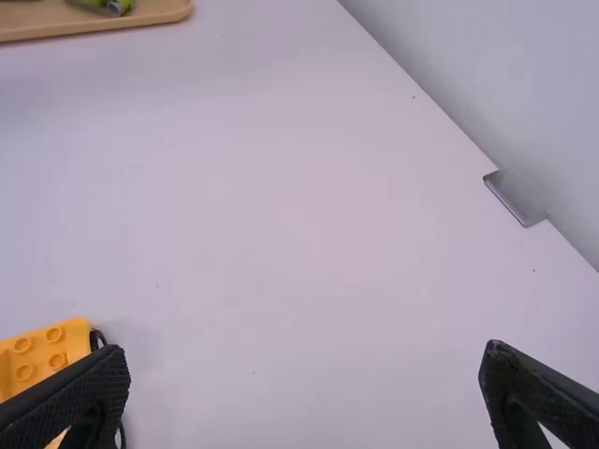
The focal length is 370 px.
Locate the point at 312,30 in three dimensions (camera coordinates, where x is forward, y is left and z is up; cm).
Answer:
(46.4, -1.5, 25.3)

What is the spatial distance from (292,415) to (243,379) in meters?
0.038

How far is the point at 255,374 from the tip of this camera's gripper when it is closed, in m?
0.158

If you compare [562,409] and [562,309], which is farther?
[562,309]

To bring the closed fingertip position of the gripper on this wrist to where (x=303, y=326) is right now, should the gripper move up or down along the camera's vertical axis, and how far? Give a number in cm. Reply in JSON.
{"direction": "down", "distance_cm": 3.4}

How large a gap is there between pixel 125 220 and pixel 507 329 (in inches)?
12.11

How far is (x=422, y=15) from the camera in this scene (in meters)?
0.429

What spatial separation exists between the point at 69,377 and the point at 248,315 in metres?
0.187

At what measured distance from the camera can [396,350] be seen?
26.0 cm

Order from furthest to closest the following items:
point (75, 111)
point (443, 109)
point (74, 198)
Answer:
point (443, 109) → point (75, 111) → point (74, 198)

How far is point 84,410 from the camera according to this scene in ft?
0.254

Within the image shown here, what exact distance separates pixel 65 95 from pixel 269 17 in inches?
10.33

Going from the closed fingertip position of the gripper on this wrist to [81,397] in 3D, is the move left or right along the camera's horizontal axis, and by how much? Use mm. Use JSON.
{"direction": "left", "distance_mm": 47}

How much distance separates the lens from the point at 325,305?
270 mm

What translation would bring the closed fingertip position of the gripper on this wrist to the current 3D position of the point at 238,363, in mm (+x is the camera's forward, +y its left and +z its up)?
(145, 42, -53)

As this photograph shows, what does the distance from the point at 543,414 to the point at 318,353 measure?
190 millimetres

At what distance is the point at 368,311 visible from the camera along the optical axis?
0.272 metres

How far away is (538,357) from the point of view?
0.273m

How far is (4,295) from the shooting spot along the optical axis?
24.1 cm

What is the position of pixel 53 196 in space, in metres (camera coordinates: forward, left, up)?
(0.285, 0.193, 0.025)

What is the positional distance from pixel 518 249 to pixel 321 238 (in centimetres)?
18.0

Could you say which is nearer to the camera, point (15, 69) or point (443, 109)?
point (15, 69)

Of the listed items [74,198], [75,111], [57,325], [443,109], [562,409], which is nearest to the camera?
[562,409]

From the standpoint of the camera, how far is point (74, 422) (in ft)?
0.247

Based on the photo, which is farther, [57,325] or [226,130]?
[226,130]

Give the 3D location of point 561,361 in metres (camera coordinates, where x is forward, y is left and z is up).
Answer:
(0.274, -0.197, -0.100)

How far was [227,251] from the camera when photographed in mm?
282
